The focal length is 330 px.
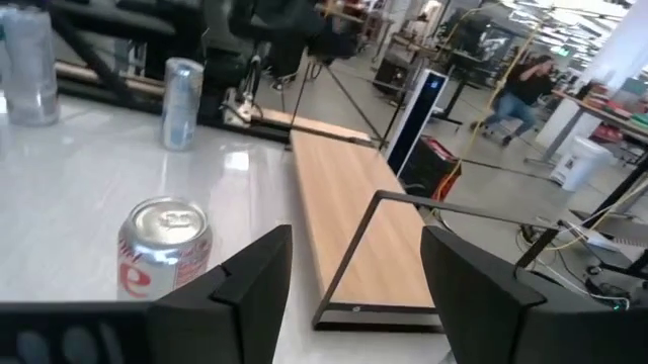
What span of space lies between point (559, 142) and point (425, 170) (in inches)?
112.13

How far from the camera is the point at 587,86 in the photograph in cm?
382.8

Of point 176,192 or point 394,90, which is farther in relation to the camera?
point 394,90

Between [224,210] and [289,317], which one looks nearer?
[289,317]

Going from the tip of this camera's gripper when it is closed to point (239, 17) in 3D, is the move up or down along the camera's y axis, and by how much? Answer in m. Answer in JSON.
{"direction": "up", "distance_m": 0.206}

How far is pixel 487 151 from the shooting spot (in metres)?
4.18

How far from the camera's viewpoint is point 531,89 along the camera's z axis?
155.57 inches

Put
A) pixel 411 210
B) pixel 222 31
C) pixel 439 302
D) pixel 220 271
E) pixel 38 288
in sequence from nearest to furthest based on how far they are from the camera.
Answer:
pixel 220 271
pixel 439 302
pixel 38 288
pixel 411 210
pixel 222 31

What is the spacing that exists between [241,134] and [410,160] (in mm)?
2115

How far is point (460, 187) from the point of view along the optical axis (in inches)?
118.92

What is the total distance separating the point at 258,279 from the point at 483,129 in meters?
4.96

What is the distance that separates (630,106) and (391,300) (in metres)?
4.76

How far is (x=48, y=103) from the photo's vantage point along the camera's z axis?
0.46m

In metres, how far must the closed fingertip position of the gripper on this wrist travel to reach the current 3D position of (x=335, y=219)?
0.34

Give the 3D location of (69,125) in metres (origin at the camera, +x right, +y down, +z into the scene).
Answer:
(-0.396, -0.088, 0.496)

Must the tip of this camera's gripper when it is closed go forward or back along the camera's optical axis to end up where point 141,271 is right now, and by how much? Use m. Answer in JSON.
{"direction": "forward", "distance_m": 0.118}

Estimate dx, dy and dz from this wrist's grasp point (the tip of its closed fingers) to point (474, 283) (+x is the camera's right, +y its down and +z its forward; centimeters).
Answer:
(2.3, 0.5, -3.5)

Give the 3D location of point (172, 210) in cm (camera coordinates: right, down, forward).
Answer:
(-11.9, 2.1, 25.0)

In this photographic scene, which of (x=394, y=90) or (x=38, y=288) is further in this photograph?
(x=394, y=90)

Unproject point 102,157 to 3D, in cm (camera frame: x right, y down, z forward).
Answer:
(-32.2, -3.7, 46.4)

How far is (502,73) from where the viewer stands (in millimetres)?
4055

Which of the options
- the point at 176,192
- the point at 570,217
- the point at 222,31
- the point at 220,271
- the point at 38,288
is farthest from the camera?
the point at 570,217

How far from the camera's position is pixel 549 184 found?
3.92 metres

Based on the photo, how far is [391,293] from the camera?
0.36 m

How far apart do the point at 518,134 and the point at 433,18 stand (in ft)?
6.21

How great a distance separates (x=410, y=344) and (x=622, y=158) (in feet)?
15.91

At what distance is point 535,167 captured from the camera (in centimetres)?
414.6
